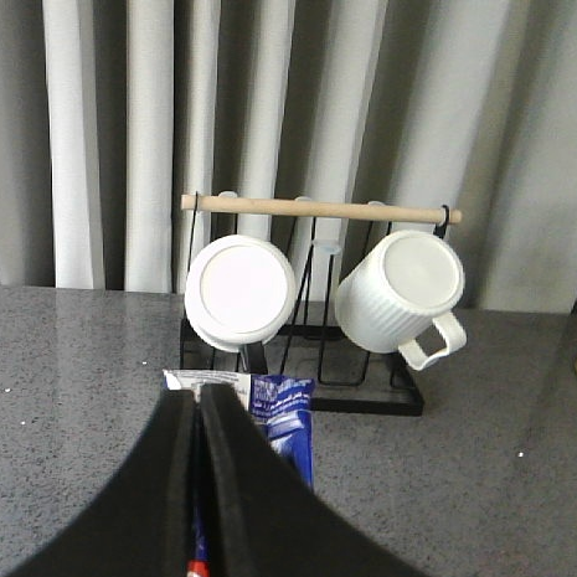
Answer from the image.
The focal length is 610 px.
To get the cup out of the picture by the shortest sideways route, do I slide it right or left?
Answer: Right.
If this image were displayed mirrored, would the cup show up on the right or left half?
Answer: Left.
